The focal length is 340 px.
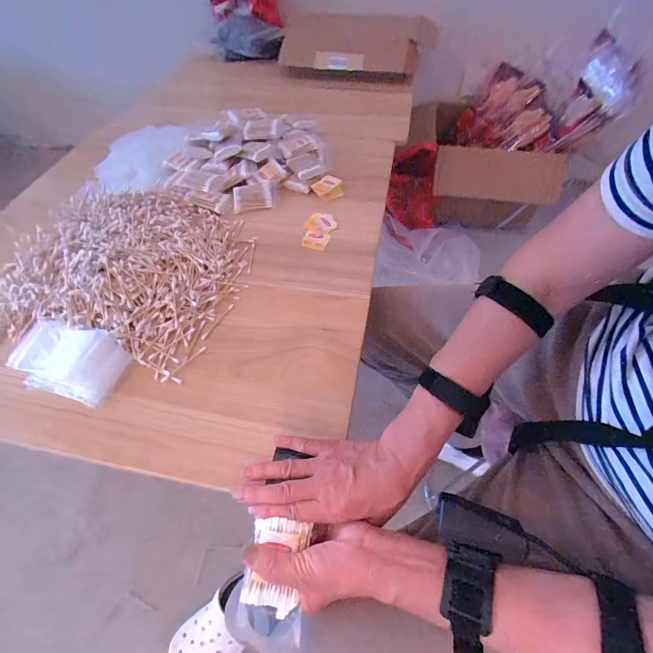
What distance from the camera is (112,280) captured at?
49.9cm

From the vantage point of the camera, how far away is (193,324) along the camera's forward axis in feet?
1.620

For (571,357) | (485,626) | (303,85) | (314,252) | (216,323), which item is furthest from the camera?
(303,85)

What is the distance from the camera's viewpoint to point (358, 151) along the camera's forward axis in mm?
730

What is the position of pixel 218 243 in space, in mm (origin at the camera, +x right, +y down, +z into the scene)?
(-186, -144, 583)

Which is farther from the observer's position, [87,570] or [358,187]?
[87,570]

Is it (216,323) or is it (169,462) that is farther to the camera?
(216,323)

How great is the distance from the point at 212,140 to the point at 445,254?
26.48 inches

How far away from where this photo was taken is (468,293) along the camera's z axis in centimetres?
51.8

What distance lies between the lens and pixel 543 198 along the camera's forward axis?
1.160 meters

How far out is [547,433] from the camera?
0.330m

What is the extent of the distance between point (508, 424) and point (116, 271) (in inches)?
23.72

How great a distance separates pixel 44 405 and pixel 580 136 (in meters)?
1.433

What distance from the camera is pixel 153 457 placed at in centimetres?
38.9

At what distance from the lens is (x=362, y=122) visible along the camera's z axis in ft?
2.744

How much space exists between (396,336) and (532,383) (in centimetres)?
19.6

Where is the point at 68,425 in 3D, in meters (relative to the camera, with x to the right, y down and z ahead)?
(-0.315, 0.121, 0.412)

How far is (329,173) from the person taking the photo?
0.686 meters

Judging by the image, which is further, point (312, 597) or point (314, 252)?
point (314, 252)

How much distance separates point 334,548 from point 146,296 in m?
0.420

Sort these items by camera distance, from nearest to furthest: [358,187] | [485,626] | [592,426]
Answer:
1. [485,626]
2. [592,426]
3. [358,187]

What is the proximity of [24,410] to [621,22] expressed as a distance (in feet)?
5.255

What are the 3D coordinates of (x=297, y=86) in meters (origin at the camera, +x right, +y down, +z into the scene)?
(-0.085, -0.698, 0.981)
